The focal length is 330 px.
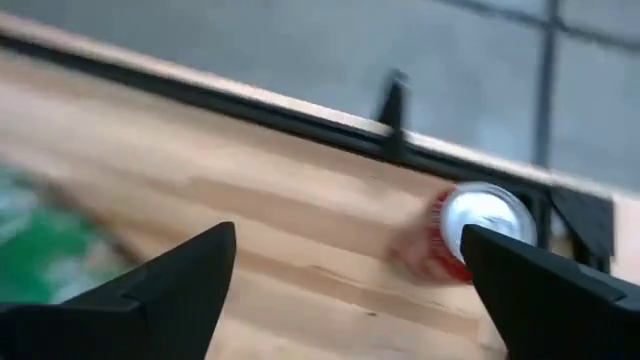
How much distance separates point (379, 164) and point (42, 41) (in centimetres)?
38.8

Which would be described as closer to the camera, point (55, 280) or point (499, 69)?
point (55, 280)

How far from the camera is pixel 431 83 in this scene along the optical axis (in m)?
1.420

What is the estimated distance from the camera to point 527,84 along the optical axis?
1454 millimetres

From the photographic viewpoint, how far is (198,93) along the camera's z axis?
336 mm

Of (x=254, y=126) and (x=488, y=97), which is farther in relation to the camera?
(x=488, y=97)

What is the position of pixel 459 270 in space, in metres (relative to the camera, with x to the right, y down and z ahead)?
(0.079, 0.054, 0.190)

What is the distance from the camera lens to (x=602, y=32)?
158.7cm

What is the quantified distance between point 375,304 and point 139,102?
317 mm

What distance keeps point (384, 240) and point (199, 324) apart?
24.8 cm

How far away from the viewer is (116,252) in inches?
11.52

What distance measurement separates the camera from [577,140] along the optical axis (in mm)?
1367

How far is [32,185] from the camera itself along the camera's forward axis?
1.011ft

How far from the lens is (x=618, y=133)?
4.564 ft

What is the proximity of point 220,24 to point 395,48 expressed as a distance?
0.803m

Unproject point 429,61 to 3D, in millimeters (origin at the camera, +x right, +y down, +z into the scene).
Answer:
(469, -535, 1459)

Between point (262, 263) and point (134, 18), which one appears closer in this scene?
point (262, 263)
